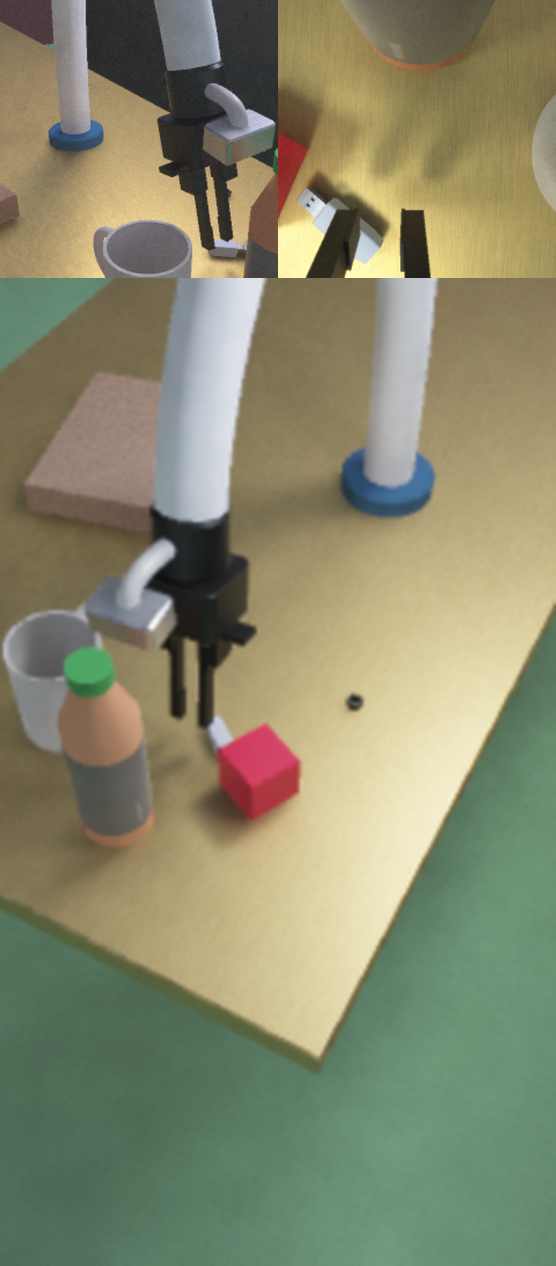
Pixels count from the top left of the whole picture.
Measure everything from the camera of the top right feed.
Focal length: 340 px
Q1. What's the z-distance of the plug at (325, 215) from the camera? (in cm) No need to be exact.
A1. 14 centimetres

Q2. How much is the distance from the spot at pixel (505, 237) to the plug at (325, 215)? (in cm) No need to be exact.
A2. 8 centimetres

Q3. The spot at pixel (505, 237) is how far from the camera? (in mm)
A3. 148 millimetres

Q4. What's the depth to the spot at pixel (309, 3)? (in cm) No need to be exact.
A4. 15 centimetres

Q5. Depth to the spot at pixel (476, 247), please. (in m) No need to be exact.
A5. 0.15 metres

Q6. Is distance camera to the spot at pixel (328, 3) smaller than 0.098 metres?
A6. no

